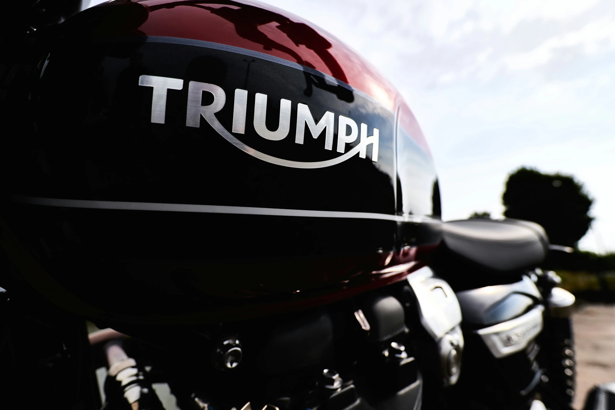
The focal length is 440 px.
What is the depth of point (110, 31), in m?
0.30
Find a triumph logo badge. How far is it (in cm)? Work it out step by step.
Location: (259, 121)
Edge pixels: (139, 84), (377, 150)
Apparent size = sqrt((377 - 139)^2 + (150 - 84)^2) = 247 px
Physical size ≈ 17.6 cm
Depth = focal length * physical size / apparent size = 440 * 17.6 / 247 = 31.4 cm
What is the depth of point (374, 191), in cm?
37.7
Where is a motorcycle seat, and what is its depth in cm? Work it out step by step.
Location: (496, 243)
Edge pixels: (442, 238), (547, 247)
Apparent size = sqrt((547 - 442)^2 + (247 - 238)^2) = 105 px
Physical size ≈ 16.2 cm
Depth = focal length * physical size / apparent size = 440 * 16.2 / 105 = 67.9 cm
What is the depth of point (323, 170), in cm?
34.1
